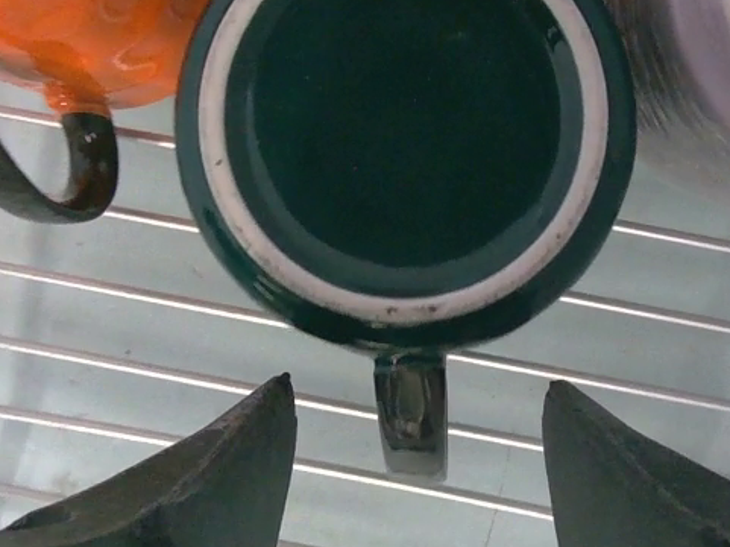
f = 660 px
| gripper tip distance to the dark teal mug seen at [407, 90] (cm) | 6.7 |
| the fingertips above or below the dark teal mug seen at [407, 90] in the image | below |
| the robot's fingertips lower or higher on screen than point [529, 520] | higher |
